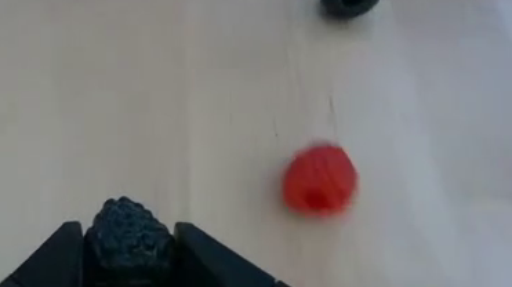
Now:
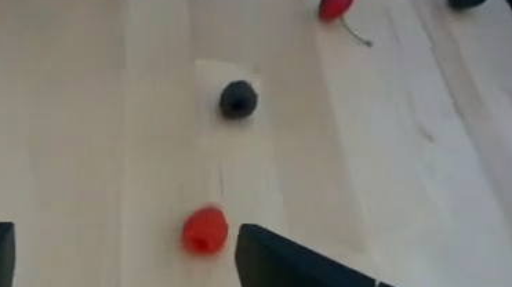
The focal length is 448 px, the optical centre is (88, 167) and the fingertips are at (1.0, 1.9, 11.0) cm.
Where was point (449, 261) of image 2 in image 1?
out of view
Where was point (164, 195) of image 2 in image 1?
[251, 134]
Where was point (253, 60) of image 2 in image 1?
out of view
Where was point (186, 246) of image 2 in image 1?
[291, 201]
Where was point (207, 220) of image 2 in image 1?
[324, 165]
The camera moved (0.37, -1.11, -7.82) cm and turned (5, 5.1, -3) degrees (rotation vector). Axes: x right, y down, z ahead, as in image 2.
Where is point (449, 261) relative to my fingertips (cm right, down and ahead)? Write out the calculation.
Same point in image 1: out of view, so can't triangulate
Depth by eye ≈ 25.6 cm
Right of the camera ≈ 20.9 cm
Down from the camera ≈ 5.4 cm
Offset = (right, down, depth) − fingertips = (20.9, 5.4, 25.6) − (1.0, 1.9, 11.0) = (19.9, 3.5, 14.6) cm
Would closing now pinch that exact spot? no
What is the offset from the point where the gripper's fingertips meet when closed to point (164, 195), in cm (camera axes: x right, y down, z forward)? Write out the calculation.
Same point in image 1: (251, 134)
Lens distortion: small
Corrected for the turn = (251, 134) rotated by (-5, -5.1, 3) degrees = (207, 181)
Shift in x = 207 − 164 = 43 px
Pixels from centre = 207 − 88 = 119 px
Depth = (focal length × move right − pixels from centre × move ahead) ÷ shift = (448 × 0.37 − 119 × (-7.82)) ÷ 43 = (165.76 − (-930.58)) ÷ 43 = 1096.34 ÷ 43 = 25.5 cm
Right of the camera = (x − centre x) × depth ÷ focal length = (164 − 88) × 25.5 ÷ 448 = 4.3 cm
Down from the camera = (y − centre y) × depth ÷ focal length = (195 − 167) × 25.5 ÷ 448 = 1.6 cm
Offset = (right, down, depth) − fingertips = (4.3, 1.6, 25.5) − (1.0, 1.9, 11.0) = (3.3, -0.3, 14.5) cm
Would closing now pinch that exact spot? no
